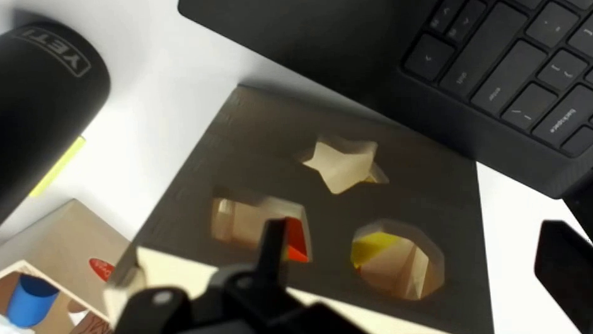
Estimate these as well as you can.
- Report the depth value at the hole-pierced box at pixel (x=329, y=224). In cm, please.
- 18.4 cm or so.
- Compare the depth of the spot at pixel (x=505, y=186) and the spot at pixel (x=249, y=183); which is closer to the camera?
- Looks like the spot at pixel (x=249, y=183).
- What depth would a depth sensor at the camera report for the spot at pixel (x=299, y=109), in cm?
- Maybe 24.5 cm.
